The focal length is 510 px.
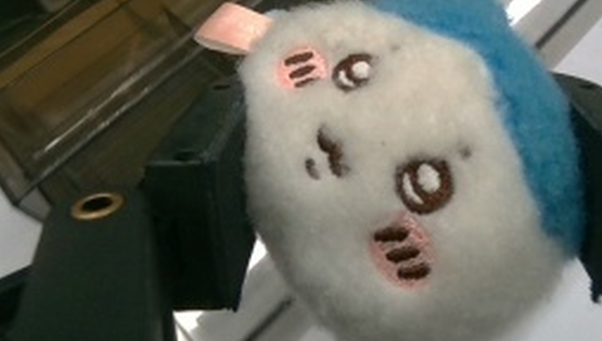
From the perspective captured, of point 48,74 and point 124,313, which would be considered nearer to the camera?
point 124,313

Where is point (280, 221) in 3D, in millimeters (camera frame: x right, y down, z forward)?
(-3, 8, 85)

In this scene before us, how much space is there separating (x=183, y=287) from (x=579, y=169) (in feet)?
0.22

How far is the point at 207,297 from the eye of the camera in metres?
0.08

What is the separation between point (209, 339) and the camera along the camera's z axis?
22.9cm

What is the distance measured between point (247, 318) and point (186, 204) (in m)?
0.16

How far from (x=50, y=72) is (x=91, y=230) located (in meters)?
0.23

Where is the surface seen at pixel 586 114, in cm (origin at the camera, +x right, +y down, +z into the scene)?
(4.8, -0.9, 8.1)

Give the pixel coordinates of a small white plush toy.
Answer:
[408,181]

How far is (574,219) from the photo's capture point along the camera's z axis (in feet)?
0.26

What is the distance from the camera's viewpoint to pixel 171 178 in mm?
76

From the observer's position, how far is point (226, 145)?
80 millimetres

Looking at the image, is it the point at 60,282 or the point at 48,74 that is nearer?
the point at 60,282

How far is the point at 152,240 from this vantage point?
0.07 metres

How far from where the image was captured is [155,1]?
28.3 centimetres

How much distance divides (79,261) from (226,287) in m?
0.02

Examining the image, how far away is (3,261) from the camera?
27.8cm
